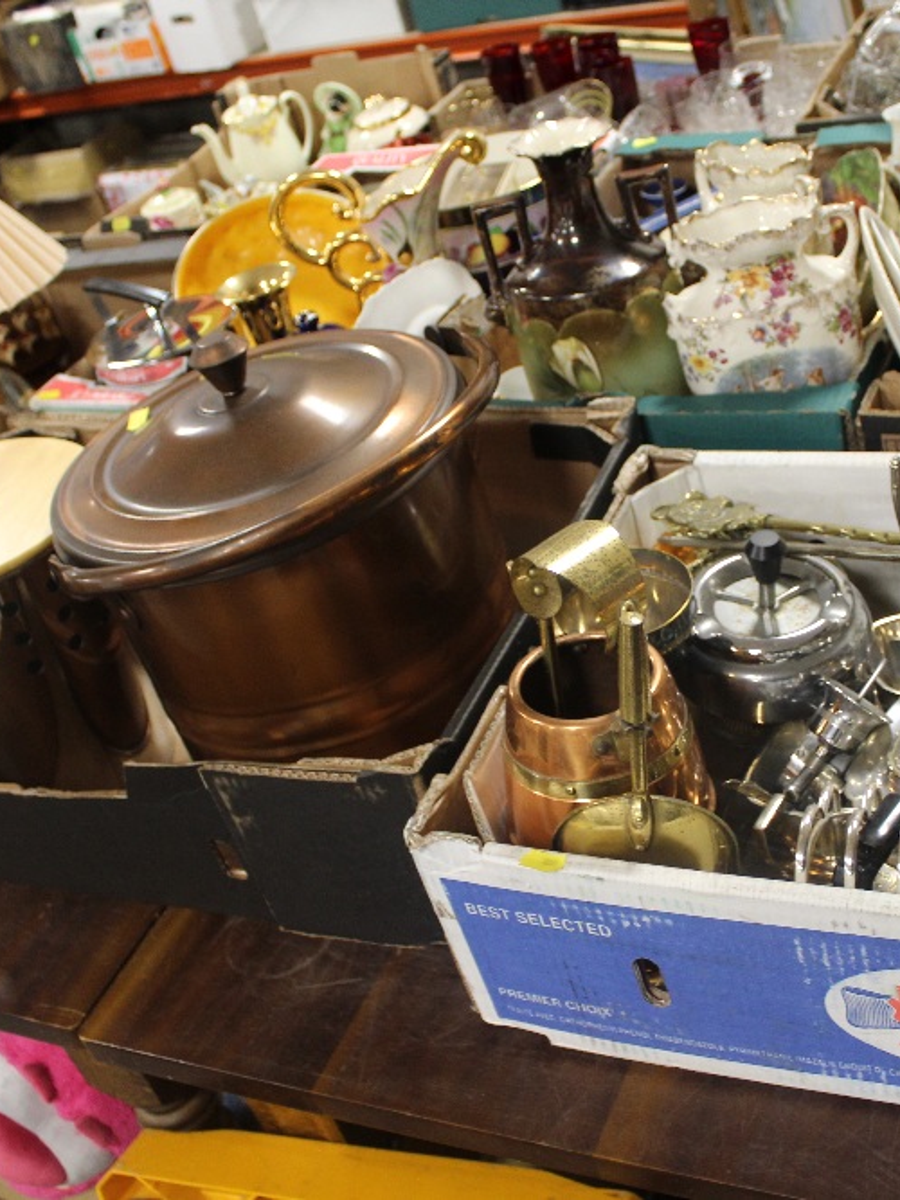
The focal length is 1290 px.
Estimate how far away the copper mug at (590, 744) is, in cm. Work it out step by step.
Edges: (503, 773), (710, 775)
True span ≈ 12.6 cm
Span in pixels = √((710 - 503)² + (775 - 773)²) = 207 px
Distance from the camera = focal length · true span / span in pixels = 1290 · 12.6 / 207 = 78.5 cm
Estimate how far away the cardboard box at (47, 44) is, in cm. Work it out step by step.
Edges: (32, 7), (50, 94)
True span ≈ 22.3 cm
Span in pixels = √((50 - 32)² + (94 - 7)²) = 89 px
Distance from the camera = focal length · true span / span in pixels = 1290 · 22.3 / 89 = 323.2 cm
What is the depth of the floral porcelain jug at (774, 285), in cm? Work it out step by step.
Edges: (663, 305), (860, 305)
True span ≈ 17.1 cm
Span in pixels = 860 - 663 = 197 px
Distance from the camera = focal length · true span / span in pixels = 1290 · 17.1 / 197 = 112.0 cm
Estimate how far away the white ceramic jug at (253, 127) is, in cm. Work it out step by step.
Edges: (192, 131), (314, 131)
True span ≈ 19.4 cm
Span in pixels = 314 - 192 = 122 px
Distance from the camera = focal length · true span / span in pixels = 1290 · 19.4 / 122 = 205.1 cm
